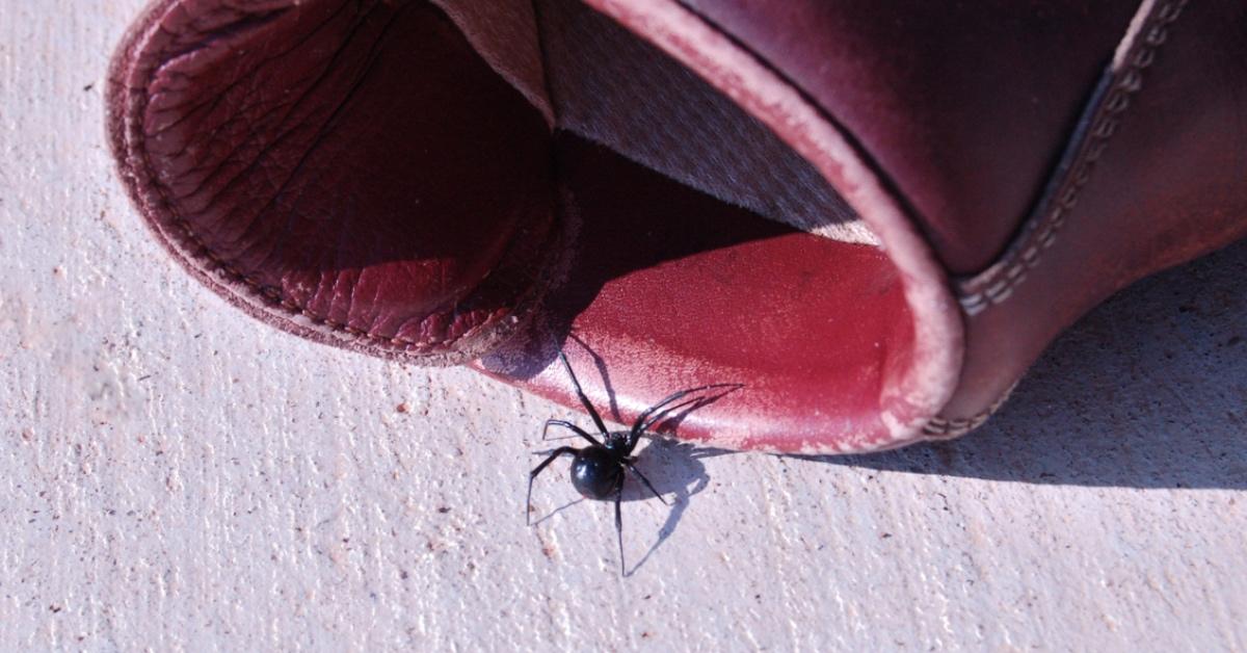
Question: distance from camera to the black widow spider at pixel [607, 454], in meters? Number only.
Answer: 0.248

